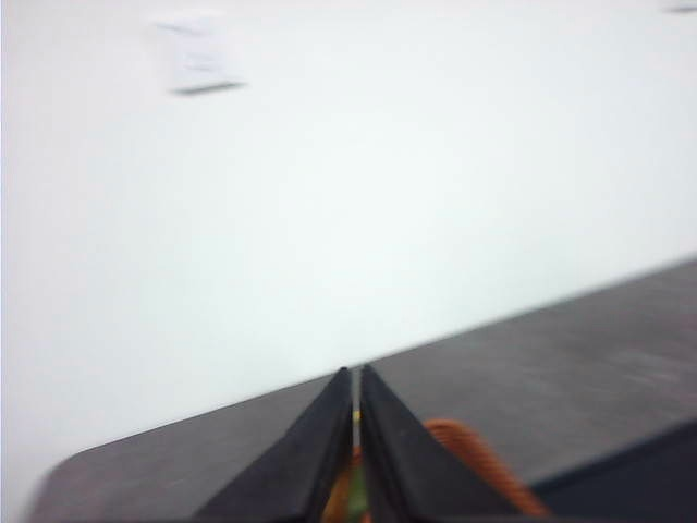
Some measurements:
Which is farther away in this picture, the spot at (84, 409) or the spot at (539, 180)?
The spot at (539, 180) lies farther out.
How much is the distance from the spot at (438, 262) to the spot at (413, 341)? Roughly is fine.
About 6 inches.
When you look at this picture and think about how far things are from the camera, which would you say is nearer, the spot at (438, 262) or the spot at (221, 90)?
Going with the spot at (221, 90).
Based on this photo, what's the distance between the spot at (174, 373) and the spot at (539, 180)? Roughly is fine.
~27 inches
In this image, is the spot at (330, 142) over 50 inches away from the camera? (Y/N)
N.
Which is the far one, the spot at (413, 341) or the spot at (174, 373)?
Probably the spot at (413, 341).
